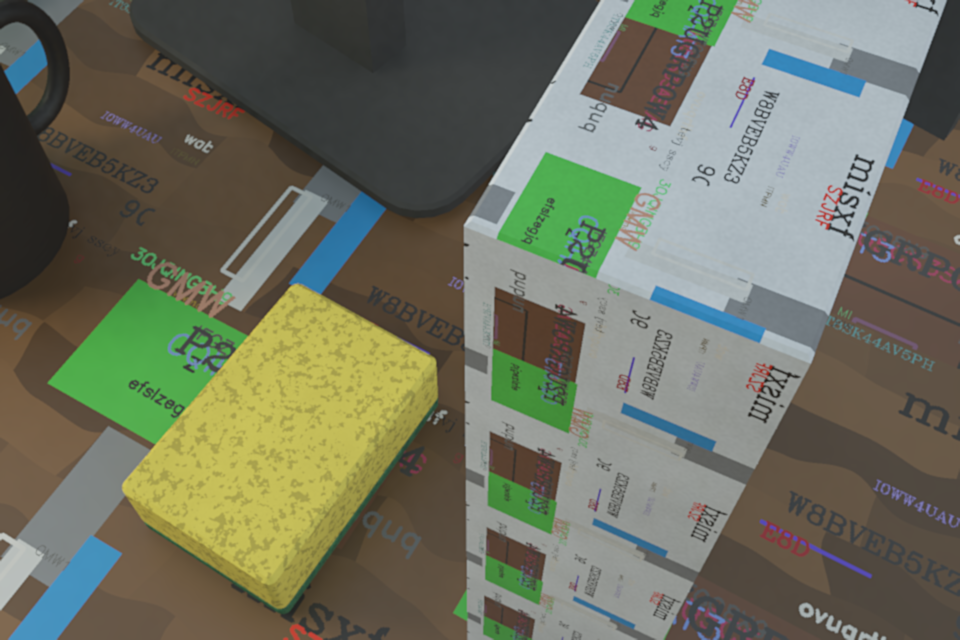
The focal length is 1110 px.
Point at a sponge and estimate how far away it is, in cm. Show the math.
Pixel: (286, 446)
Edges: (197, 559), (368, 322)
Span in pixels = √((368 − 197)² + (559 − 322)²) = 292 px
Real span ≈ 11.2 cm
Distance from the camera = focal length × real span / span in pixels = 1110 × 11.2 / 292 = 42.6 cm
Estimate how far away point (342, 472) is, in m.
0.411
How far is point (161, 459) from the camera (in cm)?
41.3
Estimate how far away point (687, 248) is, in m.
0.160
